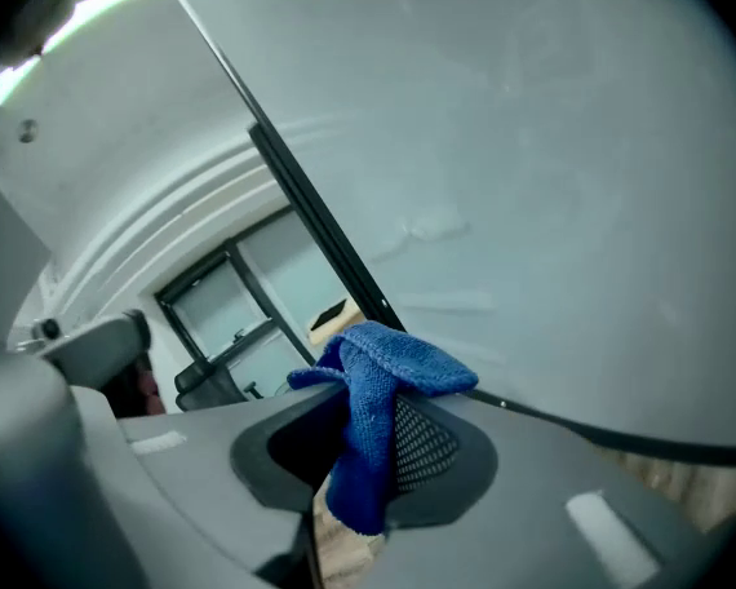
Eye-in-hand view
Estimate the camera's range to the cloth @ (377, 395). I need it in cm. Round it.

9

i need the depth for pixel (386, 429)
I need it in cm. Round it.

9

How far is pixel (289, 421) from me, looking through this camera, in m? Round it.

0.06

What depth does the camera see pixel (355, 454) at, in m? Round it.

0.08

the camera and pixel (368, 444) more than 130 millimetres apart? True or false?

False

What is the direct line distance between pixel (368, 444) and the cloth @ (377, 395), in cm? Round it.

3

